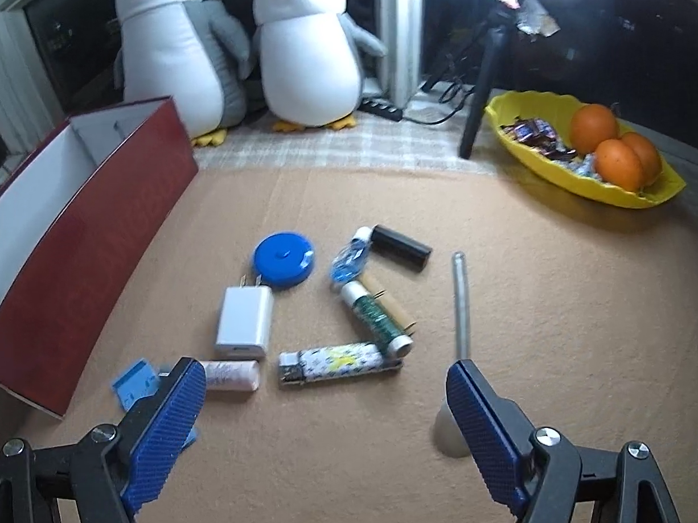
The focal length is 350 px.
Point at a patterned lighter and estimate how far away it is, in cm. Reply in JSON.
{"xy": [340, 363], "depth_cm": 22.7}
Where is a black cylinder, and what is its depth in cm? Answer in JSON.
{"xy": [401, 246], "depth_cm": 28.0}
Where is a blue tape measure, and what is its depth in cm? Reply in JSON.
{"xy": [284, 259], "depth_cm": 28.1}
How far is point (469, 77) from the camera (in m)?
0.36
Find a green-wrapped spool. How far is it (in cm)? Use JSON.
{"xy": [374, 313], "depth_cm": 23.7}
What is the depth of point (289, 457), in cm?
20.0
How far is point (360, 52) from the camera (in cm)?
37.3
